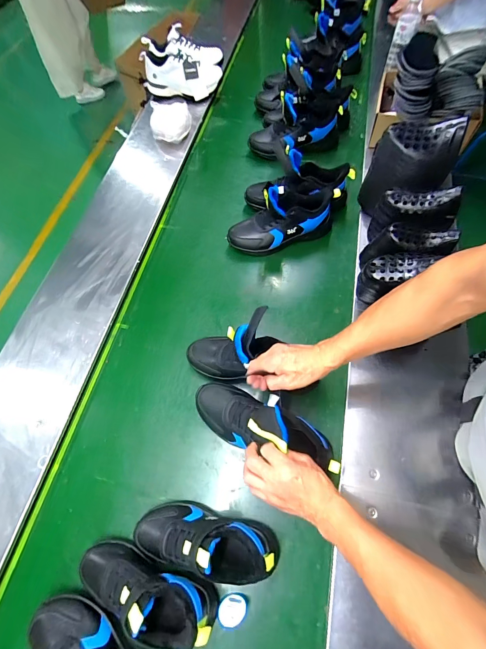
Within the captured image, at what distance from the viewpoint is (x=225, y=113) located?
1227mm

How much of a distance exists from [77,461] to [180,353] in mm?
309

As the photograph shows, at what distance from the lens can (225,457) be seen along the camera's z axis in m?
0.608

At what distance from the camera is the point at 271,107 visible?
104.1 cm

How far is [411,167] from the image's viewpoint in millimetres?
647

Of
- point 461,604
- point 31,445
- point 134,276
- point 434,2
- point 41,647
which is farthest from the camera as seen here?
point 434,2

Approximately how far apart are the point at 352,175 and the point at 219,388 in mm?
642

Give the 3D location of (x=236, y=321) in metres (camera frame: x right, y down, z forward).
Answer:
(-0.016, -0.007, 0.756)

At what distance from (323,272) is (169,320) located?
0.426 m

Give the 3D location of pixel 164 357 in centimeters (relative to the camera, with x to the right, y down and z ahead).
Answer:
(-19.2, 8.0, 72.1)

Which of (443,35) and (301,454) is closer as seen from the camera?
(301,454)

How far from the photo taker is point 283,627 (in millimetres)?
482

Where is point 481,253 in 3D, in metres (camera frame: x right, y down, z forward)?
(0.276, -0.082, 0.342)

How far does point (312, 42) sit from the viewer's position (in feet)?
3.512

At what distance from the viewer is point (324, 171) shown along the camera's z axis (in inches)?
31.65

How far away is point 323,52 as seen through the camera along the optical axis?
1025 millimetres

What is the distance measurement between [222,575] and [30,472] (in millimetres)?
430

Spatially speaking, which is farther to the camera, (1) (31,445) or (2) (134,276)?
(2) (134,276)

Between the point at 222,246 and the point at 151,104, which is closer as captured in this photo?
the point at 222,246

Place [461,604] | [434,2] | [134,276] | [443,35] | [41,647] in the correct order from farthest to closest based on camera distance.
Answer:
[443,35] > [434,2] > [134,276] > [41,647] > [461,604]

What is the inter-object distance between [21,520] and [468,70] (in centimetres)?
131.7

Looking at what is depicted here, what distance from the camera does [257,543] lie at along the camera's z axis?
0.479m

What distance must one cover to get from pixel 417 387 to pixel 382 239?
342 millimetres
